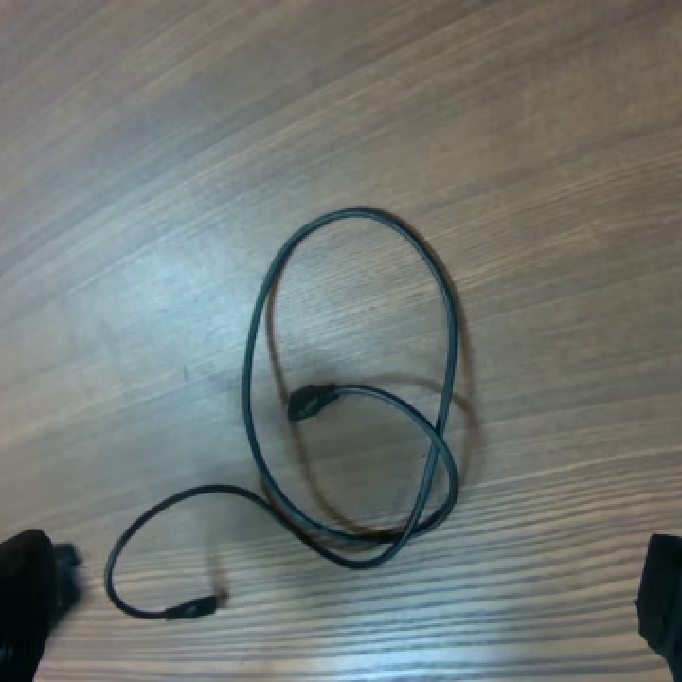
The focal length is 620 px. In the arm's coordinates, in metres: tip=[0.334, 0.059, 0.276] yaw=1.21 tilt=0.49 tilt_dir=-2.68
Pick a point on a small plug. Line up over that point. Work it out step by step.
Small plug: at (313, 398)
Spot straight below the gripper: (540, 353)
Offset right in the picture ≈ -0.149 m
Offset up in the picture ≈ -0.039 m
Picture right, in the arm's axes = (cos(yaw), sin(yaw)) = (cos(1.21), sin(1.21)) = (0.353, 0.936)
Picture up, in the arm's axes = (-sin(yaw), cos(yaw)) = (-0.936, 0.353)
Move = offset right · picture right + offset up · picture up = -0.149 · (0.353, 0.936) + (-0.039) · (-0.936, 0.353) = (-0.016, -0.153) m
Target = tip + move = (0.334, 0.059) + (-0.016, -0.153) = (0.318, -0.094) m
Distance to move = √((-0.016)² + (-0.153)²) = 0.154 m
Lined up already (within 0.02 m)? 0.154 ≥ 0.02, so no
